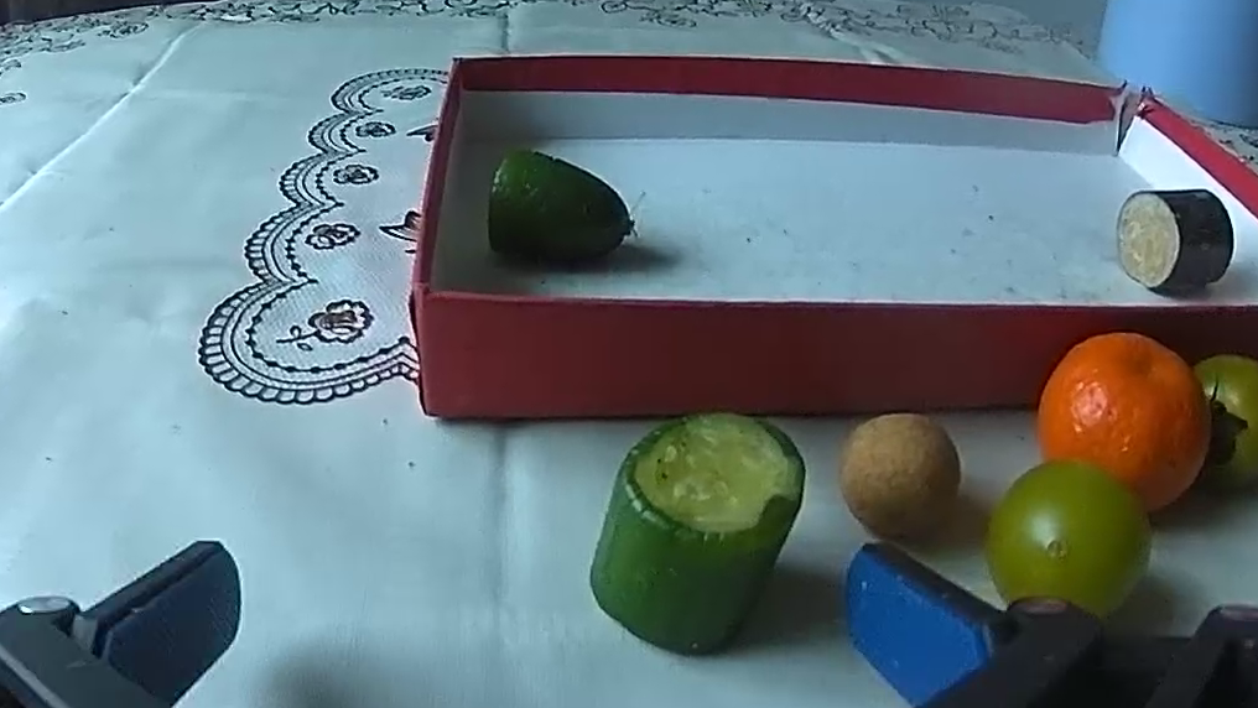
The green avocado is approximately 4.3 cm in width.
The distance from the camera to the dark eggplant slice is 25.8 cm.
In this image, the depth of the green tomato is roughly 14.7 cm.
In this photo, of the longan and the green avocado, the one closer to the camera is the longan.
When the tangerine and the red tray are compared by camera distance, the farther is the red tray.
